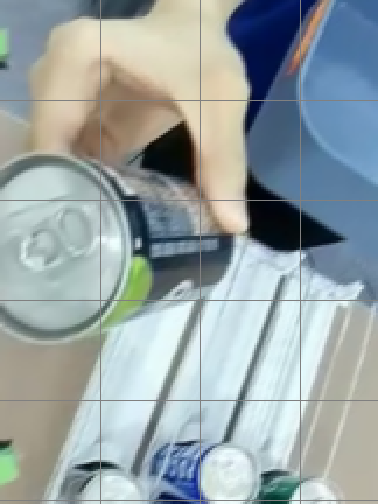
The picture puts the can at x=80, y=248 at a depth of 7.3 inches.
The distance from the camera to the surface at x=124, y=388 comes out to 24.5 inches.
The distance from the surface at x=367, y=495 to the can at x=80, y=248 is 23.9 inches.
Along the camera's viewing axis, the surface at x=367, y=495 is 27.0 inches out.
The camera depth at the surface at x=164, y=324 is 25.6 inches.
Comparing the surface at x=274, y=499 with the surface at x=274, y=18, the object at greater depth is the surface at x=274, y=18.
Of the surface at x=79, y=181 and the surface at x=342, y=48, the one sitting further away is the surface at x=342, y=48.
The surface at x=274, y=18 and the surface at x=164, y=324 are 13.3 inches apart.
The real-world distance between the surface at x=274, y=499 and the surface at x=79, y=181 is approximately 16.7 inches.
